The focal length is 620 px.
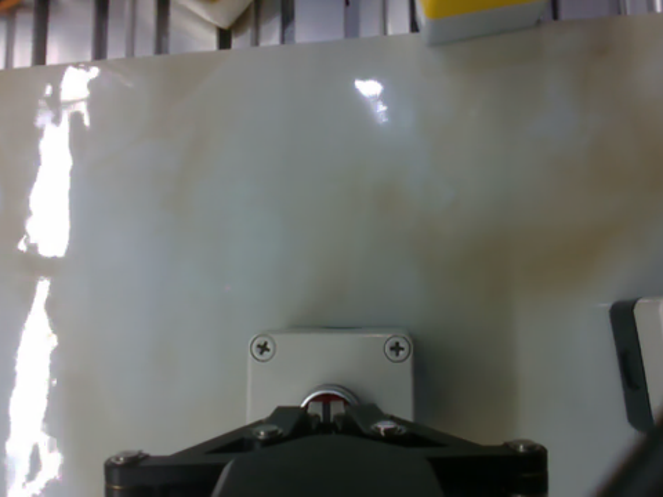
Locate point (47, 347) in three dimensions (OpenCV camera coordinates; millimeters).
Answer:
(-170, 59, 377)

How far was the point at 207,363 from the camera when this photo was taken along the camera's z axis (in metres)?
0.37

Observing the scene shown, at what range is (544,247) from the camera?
35.7 centimetres

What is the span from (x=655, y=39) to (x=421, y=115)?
142 mm

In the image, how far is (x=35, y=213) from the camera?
38.8 cm

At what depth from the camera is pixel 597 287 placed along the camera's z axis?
35.2cm

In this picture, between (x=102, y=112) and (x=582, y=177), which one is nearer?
(x=582, y=177)

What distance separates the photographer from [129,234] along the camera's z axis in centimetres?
38.1

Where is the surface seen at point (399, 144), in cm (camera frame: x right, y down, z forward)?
(4.1, -6.2, 37.2)

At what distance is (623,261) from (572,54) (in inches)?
4.93

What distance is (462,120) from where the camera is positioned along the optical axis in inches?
14.56

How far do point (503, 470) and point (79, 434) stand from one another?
12.41 inches

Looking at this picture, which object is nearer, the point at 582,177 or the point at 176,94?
the point at 582,177

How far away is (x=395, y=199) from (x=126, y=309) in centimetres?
17.4

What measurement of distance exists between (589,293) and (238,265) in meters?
0.20

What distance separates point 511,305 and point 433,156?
9.8 cm

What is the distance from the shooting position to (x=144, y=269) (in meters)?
0.38

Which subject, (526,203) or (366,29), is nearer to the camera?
(526,203)

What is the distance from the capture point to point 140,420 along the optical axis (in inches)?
14.44

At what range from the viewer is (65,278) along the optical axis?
1.250 feet

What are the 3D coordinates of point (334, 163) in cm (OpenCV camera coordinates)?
(0.2, -5.1, 37.4)
